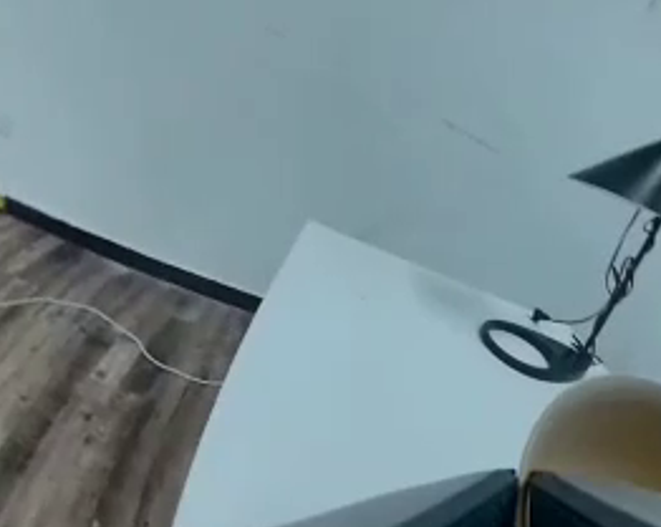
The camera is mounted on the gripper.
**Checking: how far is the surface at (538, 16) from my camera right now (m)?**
1.187 m

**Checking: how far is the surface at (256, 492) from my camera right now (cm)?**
21.7 cm

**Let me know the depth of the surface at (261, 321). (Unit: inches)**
14.9 in

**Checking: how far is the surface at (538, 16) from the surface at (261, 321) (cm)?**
153.1 cm

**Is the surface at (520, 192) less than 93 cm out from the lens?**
No

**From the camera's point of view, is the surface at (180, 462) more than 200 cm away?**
No

